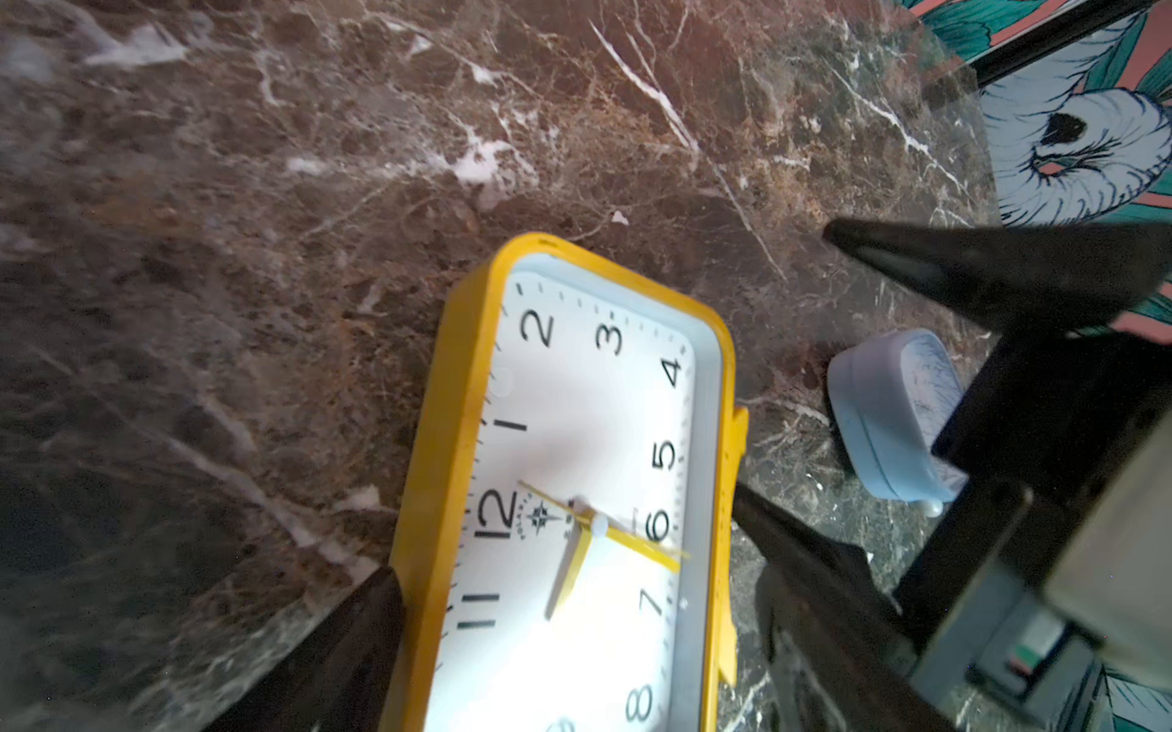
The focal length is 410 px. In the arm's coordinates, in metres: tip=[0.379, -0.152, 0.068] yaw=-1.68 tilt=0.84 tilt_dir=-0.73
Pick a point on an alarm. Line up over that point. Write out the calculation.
Alarm: pixel (559, 552)
Spot straight below the gripper: (528, 561)
Offset right in the image ≈ 0.010 m
Offset up in the image ≈ 0.000 m
Image right, in the arm's axes = (cos(yaw), sin(yaw)) = (cos(-1.68), sin(-1.68)) = (-0.109, -0.994)
Image up, in the arm's axes = (-sin(yaw), cos(yaw)) = (0.994, -0.109)
Move = offset right * image right + offset up * image up = 0.010 * (-0.109, -0.994) + 0.000 * (0.994, -0.109) = (-0.001, -0.010) m
Goal = tip + move = (0.379, -0.152) + (-0.001, -0.010) = (0.378, -0.162) m
Distance to move = sqrt((-0.001)^2 + (-0.010)^2) = 0.010 m
Lined up to begin with (within 0.02 m)? 0.010 < 0.02, so yes
